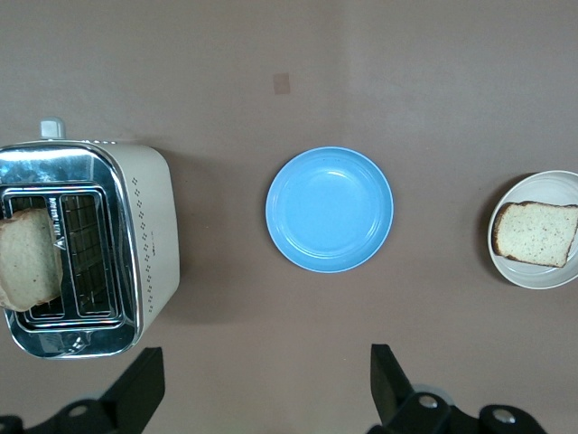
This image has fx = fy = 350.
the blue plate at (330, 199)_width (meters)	0.20
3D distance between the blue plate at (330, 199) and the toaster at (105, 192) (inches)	13
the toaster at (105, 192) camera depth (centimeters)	37
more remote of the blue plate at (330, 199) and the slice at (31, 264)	blue plate
